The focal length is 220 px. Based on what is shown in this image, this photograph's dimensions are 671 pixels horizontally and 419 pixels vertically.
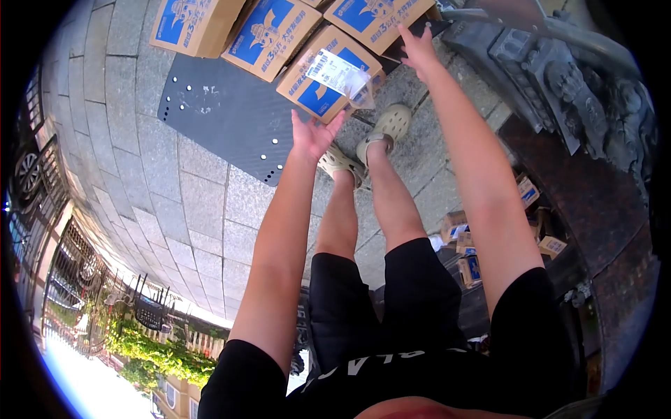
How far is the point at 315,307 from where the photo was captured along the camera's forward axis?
495 mm

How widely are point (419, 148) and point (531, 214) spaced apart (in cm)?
84.4

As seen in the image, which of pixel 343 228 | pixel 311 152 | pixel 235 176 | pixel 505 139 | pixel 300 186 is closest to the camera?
pixel 300 186

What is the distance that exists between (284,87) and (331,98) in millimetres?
114

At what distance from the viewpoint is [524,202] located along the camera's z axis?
864mm

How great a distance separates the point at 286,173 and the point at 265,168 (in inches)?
14.66

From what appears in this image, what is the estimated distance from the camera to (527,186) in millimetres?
799

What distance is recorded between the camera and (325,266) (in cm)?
54.7

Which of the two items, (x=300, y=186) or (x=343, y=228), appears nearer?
(x=300, y=186)

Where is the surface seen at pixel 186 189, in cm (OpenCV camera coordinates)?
(-90.9, -10.0, 106.5)

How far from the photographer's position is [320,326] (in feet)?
1.528

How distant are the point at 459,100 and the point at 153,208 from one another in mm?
1838

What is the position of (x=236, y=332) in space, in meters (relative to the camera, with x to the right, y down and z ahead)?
(-0.130, 0.163, 0.220)

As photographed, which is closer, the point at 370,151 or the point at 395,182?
the point at 395,182

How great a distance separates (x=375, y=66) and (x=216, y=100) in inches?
18.49

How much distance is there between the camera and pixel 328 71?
0.410 m

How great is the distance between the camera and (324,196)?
1.099m

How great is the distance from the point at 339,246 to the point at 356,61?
478mm

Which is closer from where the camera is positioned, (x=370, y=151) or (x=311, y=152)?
(x=311, y=152)

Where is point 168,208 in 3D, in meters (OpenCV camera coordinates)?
(-1.204, 0.018, 1.191)

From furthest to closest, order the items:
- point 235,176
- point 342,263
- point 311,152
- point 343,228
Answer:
point 235,176 → point 343,228 → point 342,263 → point 311,152

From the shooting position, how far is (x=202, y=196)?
111.0cm

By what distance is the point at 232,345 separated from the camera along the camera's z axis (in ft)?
0.642
